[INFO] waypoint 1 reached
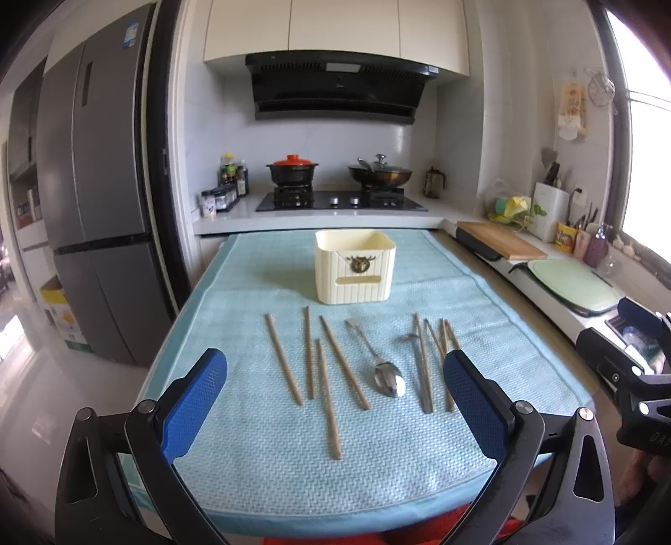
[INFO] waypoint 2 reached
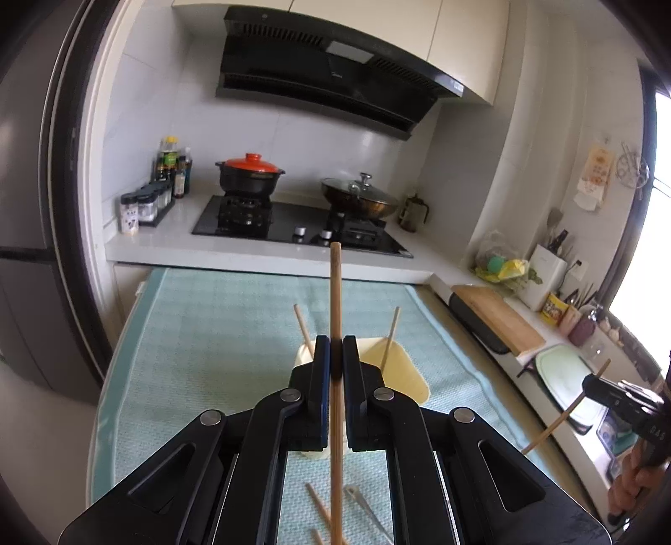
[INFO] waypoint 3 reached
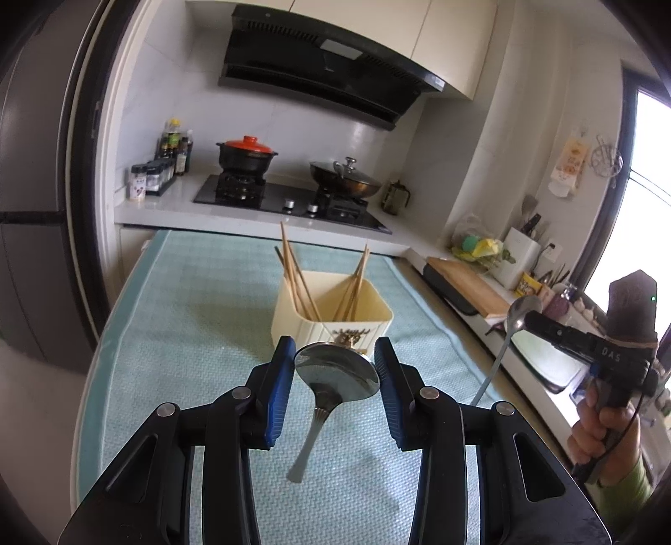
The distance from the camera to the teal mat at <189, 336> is 14.9 in.
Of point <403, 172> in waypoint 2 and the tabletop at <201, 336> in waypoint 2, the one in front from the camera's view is the tabletop at <201, 336> in waypoint 2.
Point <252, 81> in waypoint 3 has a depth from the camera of 32.3 in.
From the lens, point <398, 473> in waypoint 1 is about 9.1 in away.
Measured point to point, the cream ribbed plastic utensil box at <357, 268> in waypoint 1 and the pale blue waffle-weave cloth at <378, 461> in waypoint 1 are 14.0 in apart.
